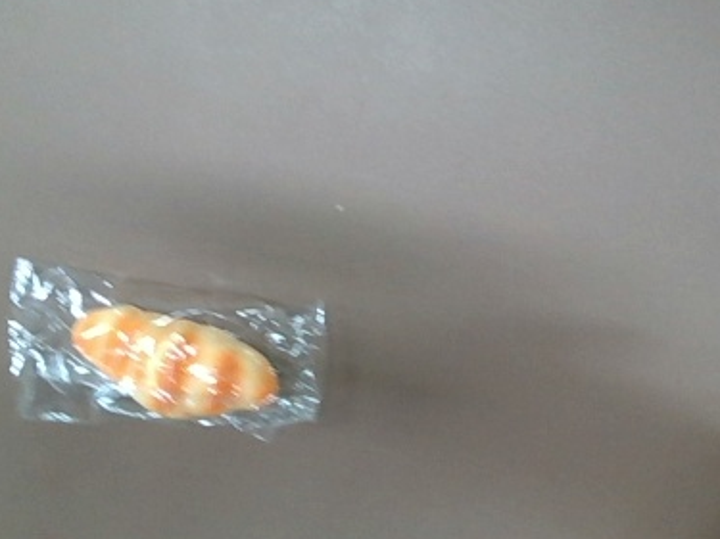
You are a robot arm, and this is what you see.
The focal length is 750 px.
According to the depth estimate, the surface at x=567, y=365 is 502mm from the camera.
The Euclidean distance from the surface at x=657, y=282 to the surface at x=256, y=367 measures 266mm.
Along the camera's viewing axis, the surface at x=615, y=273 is 490mm out.
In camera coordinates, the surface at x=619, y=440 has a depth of 516mm.
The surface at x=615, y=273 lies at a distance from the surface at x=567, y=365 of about 69mm.
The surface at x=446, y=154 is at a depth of 469mm.
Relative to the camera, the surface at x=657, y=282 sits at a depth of 492mm.
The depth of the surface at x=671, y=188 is 479mm.
